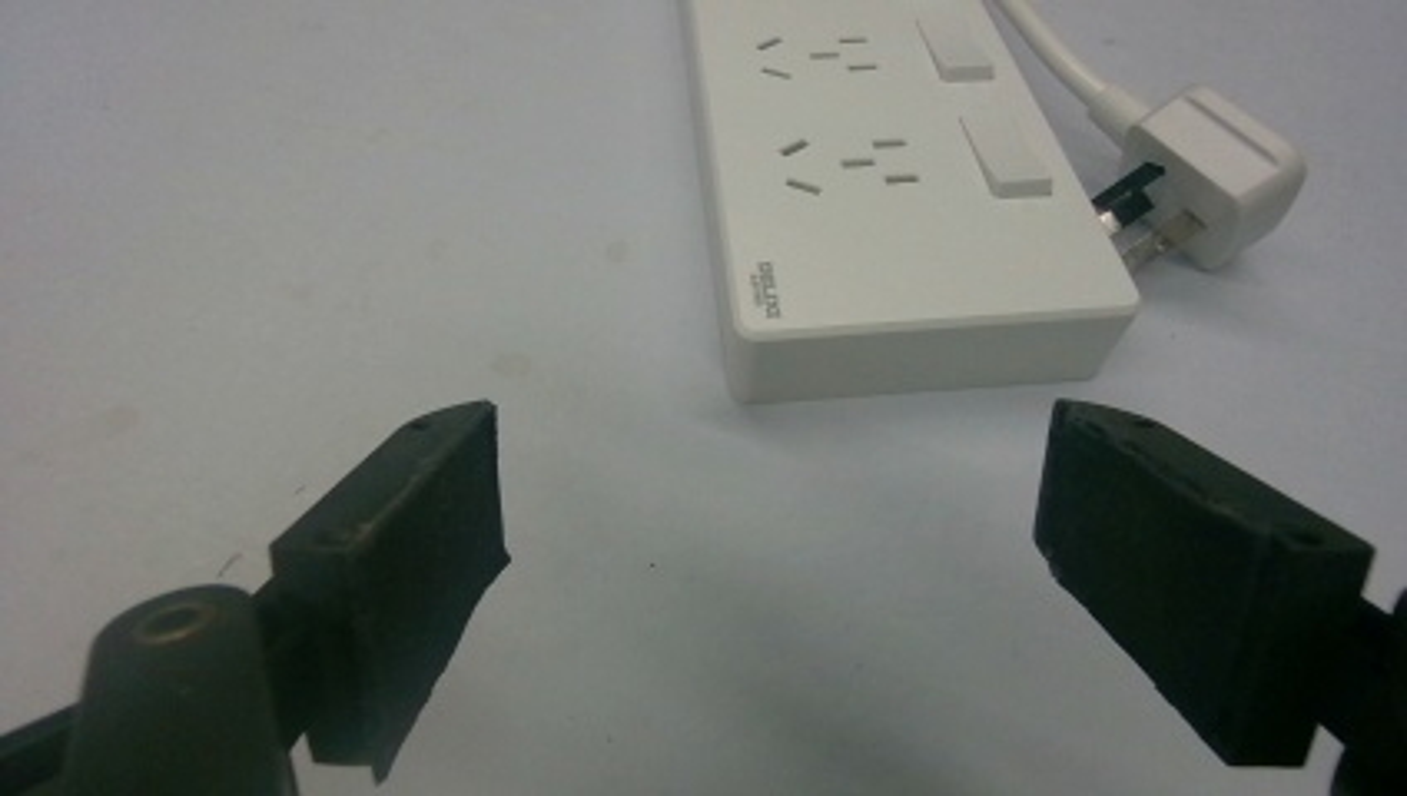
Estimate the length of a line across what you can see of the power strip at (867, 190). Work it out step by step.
True size ≈ 8.5 cm
Edge pixels: (711, 203), (1071, 174)
Size in the image = √((1071 − 711)² + (203 − 174)²) = 361 px
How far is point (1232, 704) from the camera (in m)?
0.07
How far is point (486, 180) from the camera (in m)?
0.21
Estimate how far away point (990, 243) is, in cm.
15.7
